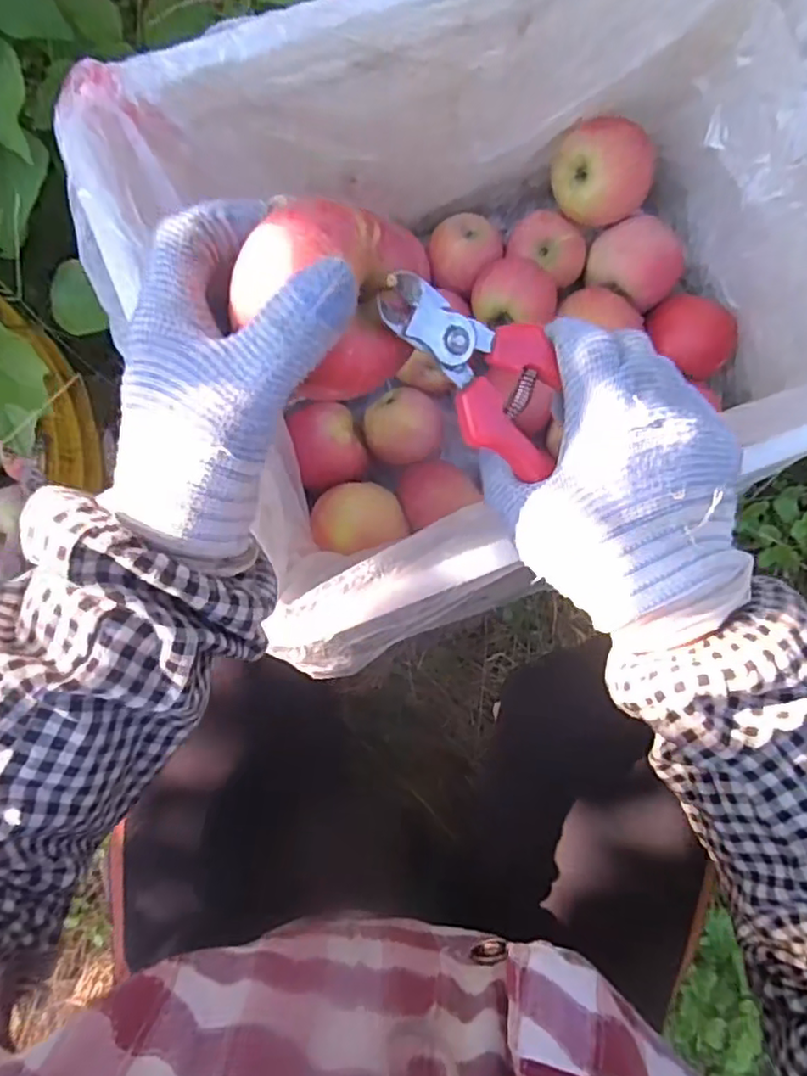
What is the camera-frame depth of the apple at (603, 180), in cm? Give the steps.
Opposite edges: (601, 116), (601, 229)
Actual size across the line of sight ≈ 9.8 cm
Size in the image = 229 - 116 = 113 px
Focal length ≈ 640 px
Depth = focal length × actual size / size in the image = 640 × 9.8 / 113 = 55.5 cm
